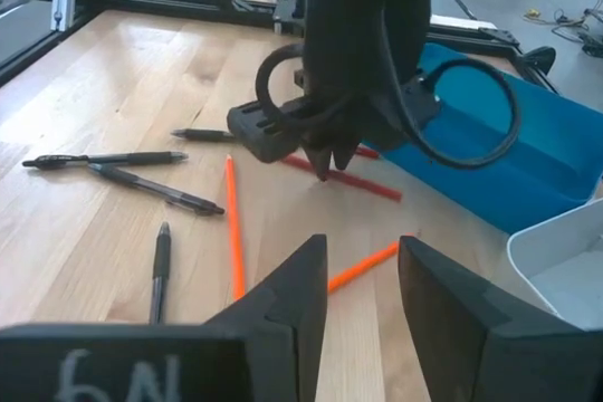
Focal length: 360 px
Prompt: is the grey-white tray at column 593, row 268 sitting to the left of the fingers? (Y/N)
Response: N

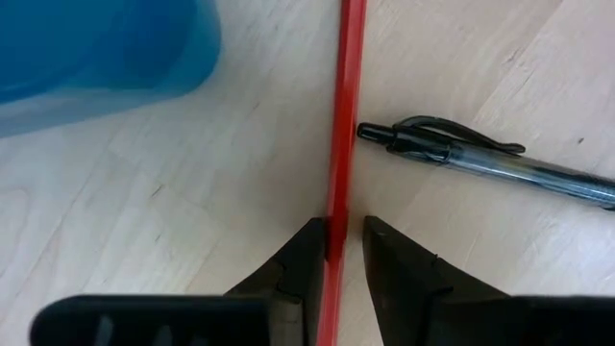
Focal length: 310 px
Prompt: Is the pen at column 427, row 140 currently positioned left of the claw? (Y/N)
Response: N

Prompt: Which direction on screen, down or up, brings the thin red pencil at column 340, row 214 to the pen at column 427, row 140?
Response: up

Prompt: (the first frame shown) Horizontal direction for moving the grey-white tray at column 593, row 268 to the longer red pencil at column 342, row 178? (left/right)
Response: left

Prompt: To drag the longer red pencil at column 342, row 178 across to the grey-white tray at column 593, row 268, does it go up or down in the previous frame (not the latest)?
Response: down

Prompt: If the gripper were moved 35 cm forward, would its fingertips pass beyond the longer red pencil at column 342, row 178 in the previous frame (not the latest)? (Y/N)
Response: Y

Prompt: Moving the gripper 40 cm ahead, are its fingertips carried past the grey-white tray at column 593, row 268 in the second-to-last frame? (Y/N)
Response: Y

